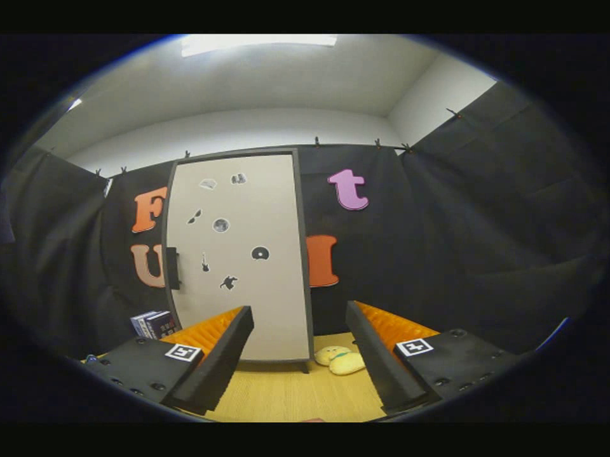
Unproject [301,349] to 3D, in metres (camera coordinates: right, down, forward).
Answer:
(-0.006, 0.411, 0.520)

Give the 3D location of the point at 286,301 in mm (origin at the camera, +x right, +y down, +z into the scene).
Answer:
(-51, 235, 548)

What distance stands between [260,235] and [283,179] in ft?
0.703

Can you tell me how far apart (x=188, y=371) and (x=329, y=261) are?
1.014 meters

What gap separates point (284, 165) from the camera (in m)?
0.643

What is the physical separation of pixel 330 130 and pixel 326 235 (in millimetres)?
1738

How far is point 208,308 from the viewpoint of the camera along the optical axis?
1.701 feet

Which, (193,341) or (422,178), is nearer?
(193,341)

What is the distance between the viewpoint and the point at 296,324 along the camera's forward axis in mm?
537

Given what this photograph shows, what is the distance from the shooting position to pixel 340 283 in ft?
3.406

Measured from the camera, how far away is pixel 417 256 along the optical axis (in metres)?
1.092

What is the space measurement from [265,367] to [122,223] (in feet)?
4.358

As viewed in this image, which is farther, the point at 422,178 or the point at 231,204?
the point at 422,178

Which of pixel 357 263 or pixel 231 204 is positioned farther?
pixel 357 263

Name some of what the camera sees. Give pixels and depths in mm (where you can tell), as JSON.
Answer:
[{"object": "dark handle", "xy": [172, 268], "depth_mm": 520}, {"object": "pale yellow plush toy", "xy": [338, 360], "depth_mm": 620}, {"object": "cabinet", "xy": [238, 254], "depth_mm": 565}, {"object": "wooden table", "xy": [291, 393]}]

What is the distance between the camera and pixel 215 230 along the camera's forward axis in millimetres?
574

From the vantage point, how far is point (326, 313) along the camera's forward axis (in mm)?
1004

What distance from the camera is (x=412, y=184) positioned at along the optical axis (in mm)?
1211
